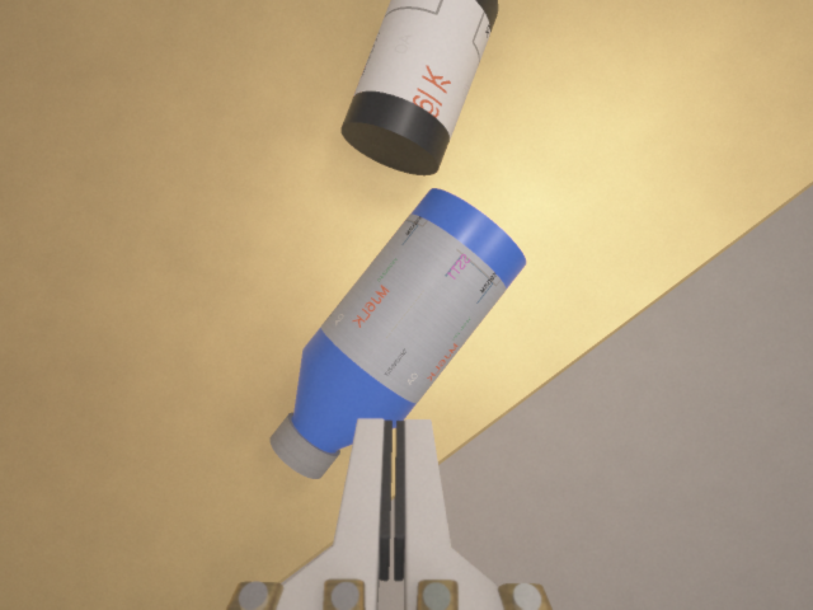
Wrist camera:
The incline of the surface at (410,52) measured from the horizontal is 4 degrees.
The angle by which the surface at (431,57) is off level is 17 degrees.
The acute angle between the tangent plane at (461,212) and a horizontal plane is 16 degrees.
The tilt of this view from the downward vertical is 4 degrees.
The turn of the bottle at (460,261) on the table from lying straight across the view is 52 degrees.
